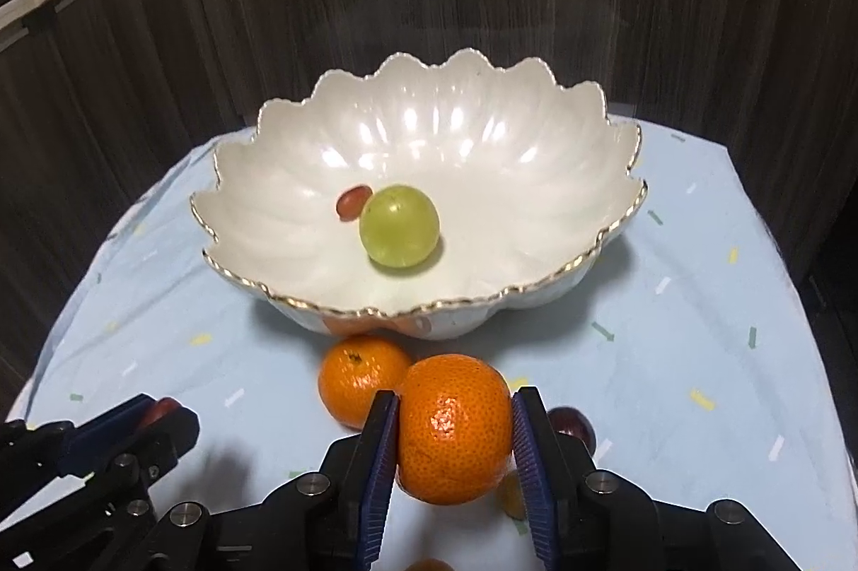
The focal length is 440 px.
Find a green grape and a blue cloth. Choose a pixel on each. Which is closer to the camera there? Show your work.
Green grape: at (399, 229), depth ≈ 24.3 cm
Blue cloth: at (682, 347), depth ≈ 21.7 cm
Comparison: 21.7 < 24.3
Closer to the camera: blue cloth
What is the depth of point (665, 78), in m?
0.475
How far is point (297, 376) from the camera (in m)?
0.228
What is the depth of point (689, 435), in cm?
18.3
